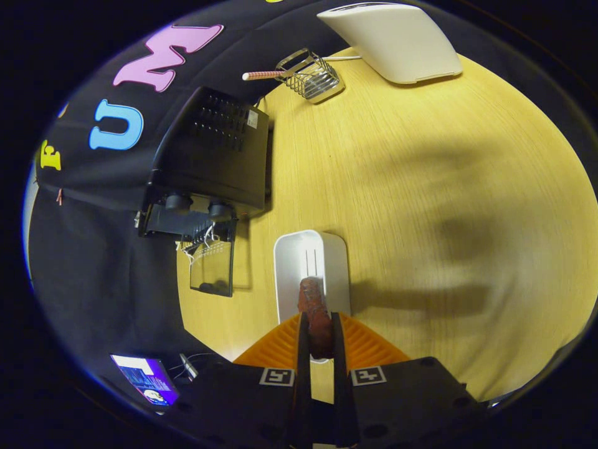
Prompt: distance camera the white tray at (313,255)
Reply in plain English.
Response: The white tray at (313,255) has a depth from the camera of 24.2 cm.

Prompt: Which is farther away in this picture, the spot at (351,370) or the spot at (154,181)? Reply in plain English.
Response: Of the spot at (351,370) and the spot at (154,181), the camera is farther from the spot at (154,181).

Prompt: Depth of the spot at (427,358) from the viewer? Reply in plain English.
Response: The spot at (427,358) appears at a camera distance of 5.6 cm.

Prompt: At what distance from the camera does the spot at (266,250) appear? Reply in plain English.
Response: The spot at (266,250) sits 33.4 cm from the camera.

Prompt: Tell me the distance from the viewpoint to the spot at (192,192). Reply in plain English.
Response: Measured from the camera, the spot at (192,192) is 23.0 cm away.

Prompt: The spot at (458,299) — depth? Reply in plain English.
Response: Seen from the camera, the spot at (458,299) lies at a depth of 12.7 cm.

